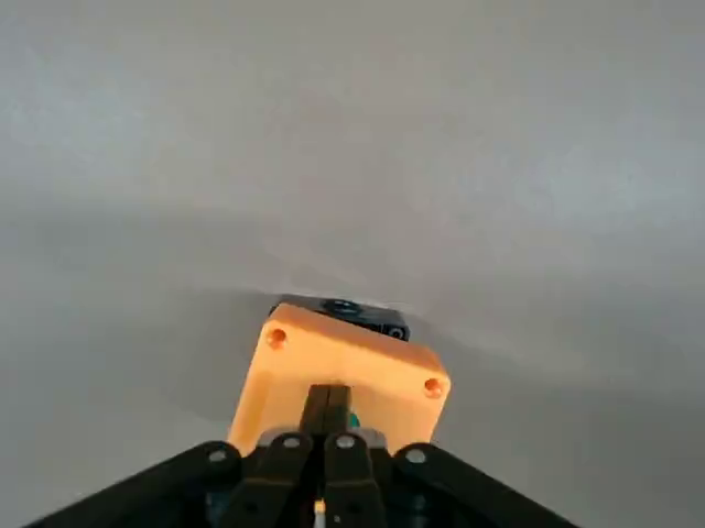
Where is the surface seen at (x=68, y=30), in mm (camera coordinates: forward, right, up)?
(224, -151, 127)

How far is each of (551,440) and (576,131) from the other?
180 mm

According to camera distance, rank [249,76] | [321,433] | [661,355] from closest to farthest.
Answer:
1. [321,433]
2. [249,76]
3. [661,355]

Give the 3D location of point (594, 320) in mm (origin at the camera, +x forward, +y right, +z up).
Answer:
(246, 139, -29)

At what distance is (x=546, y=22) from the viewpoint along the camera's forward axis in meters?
0.226

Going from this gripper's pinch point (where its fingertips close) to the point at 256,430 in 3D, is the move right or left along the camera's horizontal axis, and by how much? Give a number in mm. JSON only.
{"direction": "left", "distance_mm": 30}

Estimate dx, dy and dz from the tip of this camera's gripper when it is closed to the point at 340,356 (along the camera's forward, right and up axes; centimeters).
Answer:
(0.5, 0.3, 1.8)

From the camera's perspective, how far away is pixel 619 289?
24.4 cm

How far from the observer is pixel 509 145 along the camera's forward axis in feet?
0.766

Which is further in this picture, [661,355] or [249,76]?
[661,355]

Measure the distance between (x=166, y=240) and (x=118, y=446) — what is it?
0.417 feet

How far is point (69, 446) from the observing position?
0.251 metres

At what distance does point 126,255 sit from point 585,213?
0.848ft

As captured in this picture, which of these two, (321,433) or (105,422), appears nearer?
(321,433)

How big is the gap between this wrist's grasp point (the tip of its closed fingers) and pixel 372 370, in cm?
2.1

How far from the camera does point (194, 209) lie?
23.6 centimetres

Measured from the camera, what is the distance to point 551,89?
0.230 m

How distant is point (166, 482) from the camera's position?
0.303 ft

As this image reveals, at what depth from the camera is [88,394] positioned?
247mm

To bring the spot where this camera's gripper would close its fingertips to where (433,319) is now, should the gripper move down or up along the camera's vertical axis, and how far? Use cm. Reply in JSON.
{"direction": "up", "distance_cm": 2.2}

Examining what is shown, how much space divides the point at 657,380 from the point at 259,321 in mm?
236

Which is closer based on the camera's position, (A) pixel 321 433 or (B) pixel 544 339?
(A) pixel 321 433

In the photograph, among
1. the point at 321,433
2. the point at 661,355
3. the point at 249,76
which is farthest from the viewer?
the point at 661,355

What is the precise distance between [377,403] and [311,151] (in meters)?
0.139

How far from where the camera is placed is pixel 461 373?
0.248m

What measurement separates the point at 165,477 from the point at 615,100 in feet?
0.880

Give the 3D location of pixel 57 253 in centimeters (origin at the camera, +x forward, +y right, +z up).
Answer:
(23.7, -16.6, 0.9)
